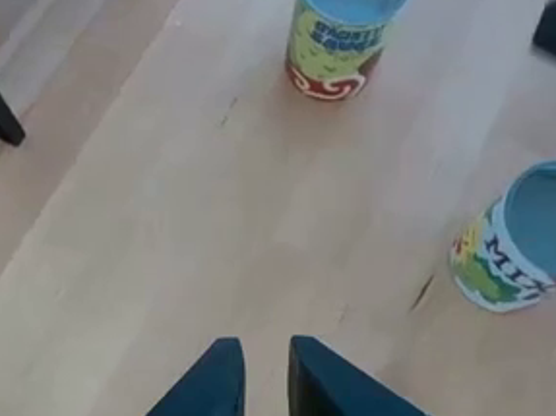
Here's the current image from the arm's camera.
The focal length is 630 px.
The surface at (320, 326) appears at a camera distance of 38.7cm.
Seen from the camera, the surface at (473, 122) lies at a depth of 44.7cm.
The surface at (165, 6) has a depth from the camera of 45.7cm.
